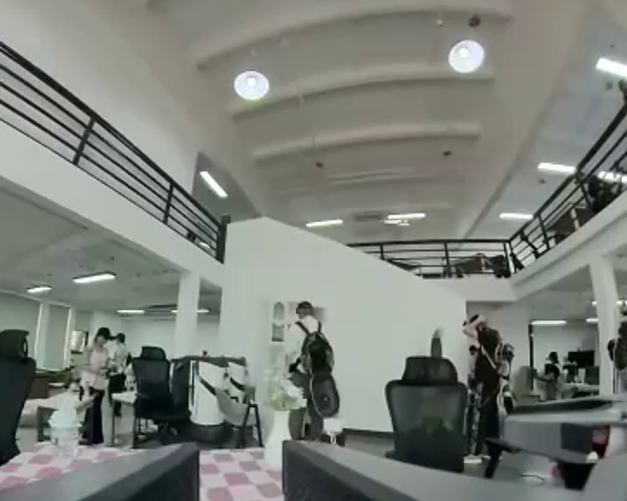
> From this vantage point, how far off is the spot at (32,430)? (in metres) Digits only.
1.365
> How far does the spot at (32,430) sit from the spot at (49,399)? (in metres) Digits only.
0.693
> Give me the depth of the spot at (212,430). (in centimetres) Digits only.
223.3
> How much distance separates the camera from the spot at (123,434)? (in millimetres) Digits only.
2090
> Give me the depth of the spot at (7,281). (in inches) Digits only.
117.7
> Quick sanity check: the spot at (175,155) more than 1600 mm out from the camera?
Yes.
